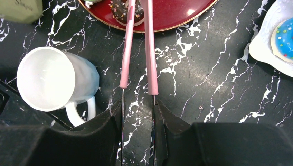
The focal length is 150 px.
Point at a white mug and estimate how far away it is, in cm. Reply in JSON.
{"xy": [51, 78], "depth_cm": 20.0}
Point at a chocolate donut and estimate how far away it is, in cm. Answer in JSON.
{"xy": [119, 10], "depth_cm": 24.1}
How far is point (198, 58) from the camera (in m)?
0.260
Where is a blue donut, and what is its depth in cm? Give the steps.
Pixel: (285, 38)
Edge pixels: (281, 22), (281, 59)
Size in the image = 59 - 22 = 37 px
Real size ≈ 5.6 cm
Distance from the camera = focal length * real size / size in the image = 150 * 5.6 / 37 = 22.7 cm
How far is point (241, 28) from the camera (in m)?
0.250
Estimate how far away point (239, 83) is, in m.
0.251
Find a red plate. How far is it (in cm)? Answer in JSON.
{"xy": [172, 13], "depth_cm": 26.1}
